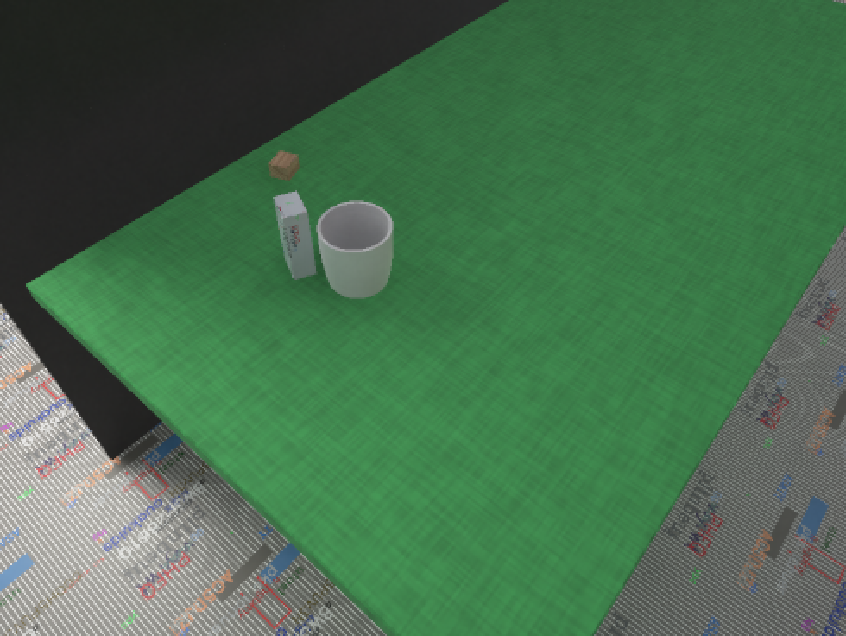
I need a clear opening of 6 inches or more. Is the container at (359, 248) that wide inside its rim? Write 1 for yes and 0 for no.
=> 0
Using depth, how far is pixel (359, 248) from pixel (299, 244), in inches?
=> 3
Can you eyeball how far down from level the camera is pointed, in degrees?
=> 50
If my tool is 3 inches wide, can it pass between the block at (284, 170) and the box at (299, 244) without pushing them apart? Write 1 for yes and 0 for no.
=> 1
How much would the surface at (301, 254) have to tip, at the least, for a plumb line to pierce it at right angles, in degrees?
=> 90
